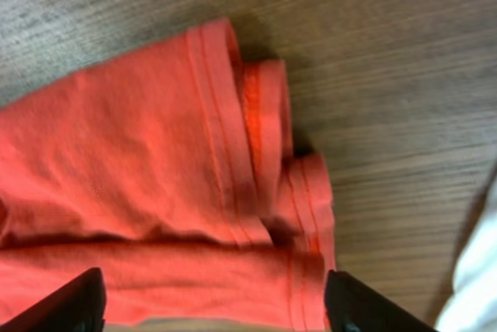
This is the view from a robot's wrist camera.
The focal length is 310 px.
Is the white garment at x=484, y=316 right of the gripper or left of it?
right
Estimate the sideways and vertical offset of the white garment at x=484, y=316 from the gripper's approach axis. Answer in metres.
right: 0.140 m, down: 0.067 m
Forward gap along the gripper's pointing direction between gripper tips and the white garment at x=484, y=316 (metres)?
approximately 0.046 m
